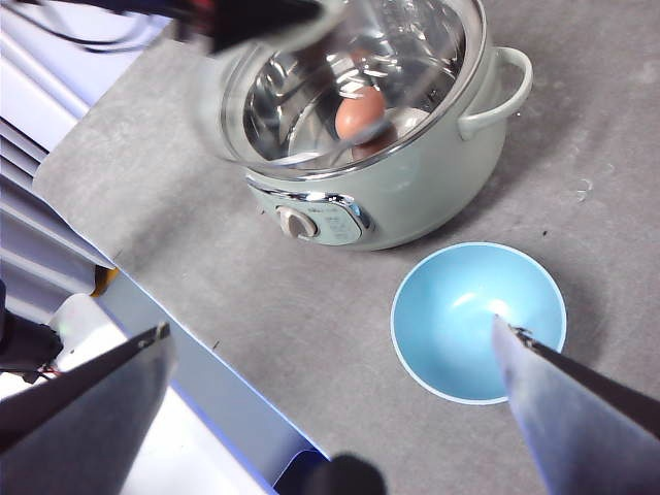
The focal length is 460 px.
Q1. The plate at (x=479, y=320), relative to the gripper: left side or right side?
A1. Right

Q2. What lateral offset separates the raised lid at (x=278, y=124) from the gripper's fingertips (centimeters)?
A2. Left 6.0 cm

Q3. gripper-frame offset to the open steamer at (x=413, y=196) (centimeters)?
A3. Right 6.0 cm, then down 2.4 cm, then forward 24.0 cm

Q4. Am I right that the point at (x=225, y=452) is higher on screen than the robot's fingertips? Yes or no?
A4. No

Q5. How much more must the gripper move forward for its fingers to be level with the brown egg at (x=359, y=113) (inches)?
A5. 13.1 in

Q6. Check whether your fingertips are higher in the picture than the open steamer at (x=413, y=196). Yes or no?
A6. No

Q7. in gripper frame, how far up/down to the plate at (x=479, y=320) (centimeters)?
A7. Down 11.9 cm

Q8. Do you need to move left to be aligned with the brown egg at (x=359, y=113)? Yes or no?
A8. No

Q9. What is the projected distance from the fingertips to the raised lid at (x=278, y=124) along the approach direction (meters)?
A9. 0.378 m

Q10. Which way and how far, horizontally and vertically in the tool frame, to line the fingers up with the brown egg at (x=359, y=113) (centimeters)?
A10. Right 2.0 cm, then up 3.0 cm

